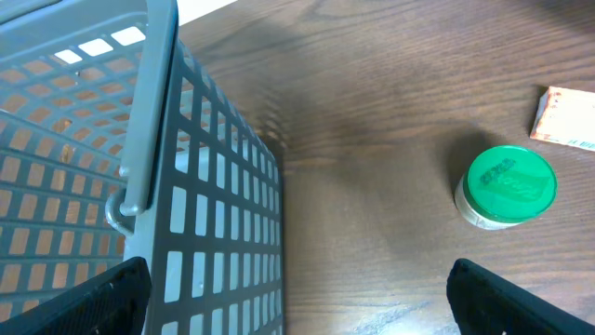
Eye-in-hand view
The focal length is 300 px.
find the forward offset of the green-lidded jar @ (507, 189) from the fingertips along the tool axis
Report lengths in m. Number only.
0.146
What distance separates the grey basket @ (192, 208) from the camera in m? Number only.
0.182
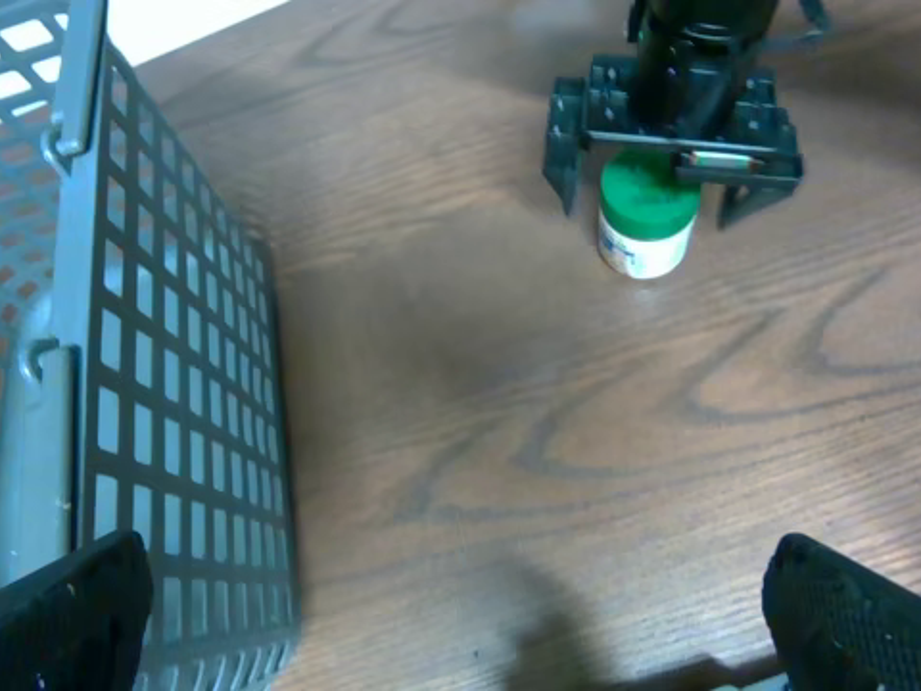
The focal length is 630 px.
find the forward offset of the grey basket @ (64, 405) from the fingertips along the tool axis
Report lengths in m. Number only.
0.101
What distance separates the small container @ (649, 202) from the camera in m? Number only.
0.386
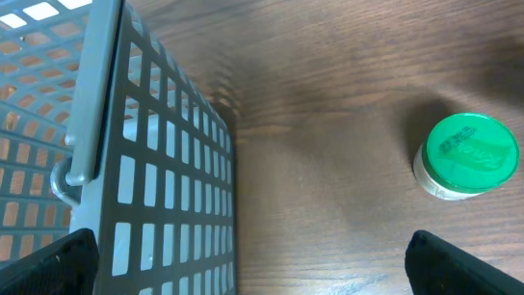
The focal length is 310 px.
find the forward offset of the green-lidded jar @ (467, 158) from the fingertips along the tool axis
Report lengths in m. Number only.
0.146
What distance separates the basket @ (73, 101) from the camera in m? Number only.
0.134
